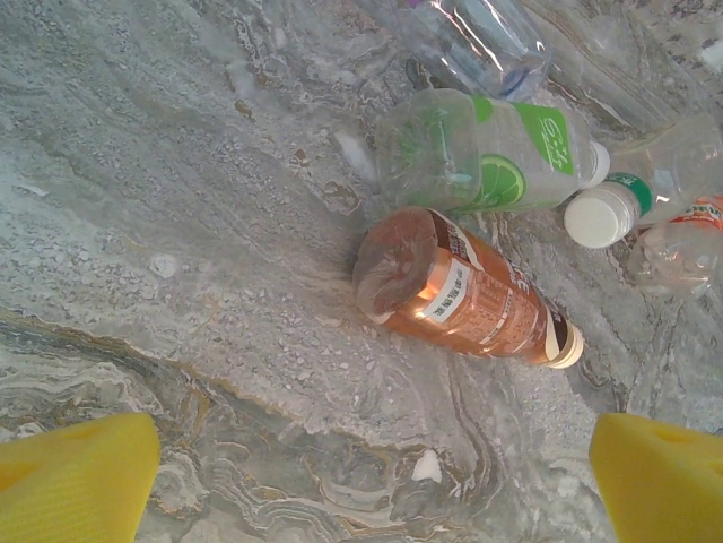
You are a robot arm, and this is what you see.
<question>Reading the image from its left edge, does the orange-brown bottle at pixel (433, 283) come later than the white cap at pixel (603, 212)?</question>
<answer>no</answer>
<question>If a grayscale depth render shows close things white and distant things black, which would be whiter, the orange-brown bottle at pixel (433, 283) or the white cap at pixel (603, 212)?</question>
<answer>the orange-brown bottle</answer>
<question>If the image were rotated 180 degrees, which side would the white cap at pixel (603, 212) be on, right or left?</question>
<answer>left</answer>
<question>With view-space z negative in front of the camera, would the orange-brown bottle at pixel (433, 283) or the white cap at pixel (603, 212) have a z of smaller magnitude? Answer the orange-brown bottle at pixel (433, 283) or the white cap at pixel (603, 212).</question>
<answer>the orange-brown bottle</answer>
